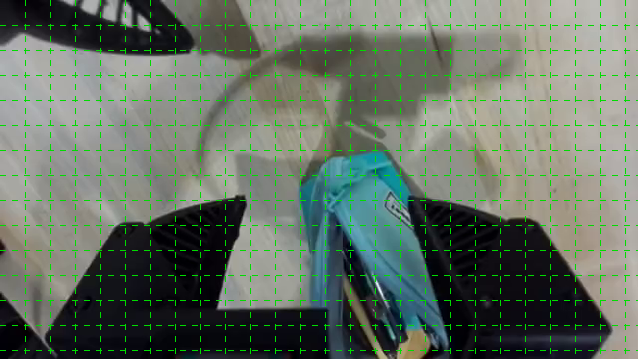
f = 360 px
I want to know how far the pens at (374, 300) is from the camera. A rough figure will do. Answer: 29 centimeters
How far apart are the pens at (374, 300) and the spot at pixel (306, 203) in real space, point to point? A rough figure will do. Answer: 10 centimeters
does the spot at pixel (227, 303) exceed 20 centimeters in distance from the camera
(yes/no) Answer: Yes
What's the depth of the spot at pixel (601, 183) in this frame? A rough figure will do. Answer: 29 centimeters
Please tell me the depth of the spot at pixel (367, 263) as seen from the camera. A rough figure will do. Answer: 21 centimeters
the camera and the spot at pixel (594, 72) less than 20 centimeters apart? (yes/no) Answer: No
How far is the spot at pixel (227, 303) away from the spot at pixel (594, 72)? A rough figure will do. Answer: 36 centimeters
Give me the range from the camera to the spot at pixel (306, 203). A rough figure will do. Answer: 29 centimeters
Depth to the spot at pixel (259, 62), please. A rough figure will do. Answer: 27 centimeters
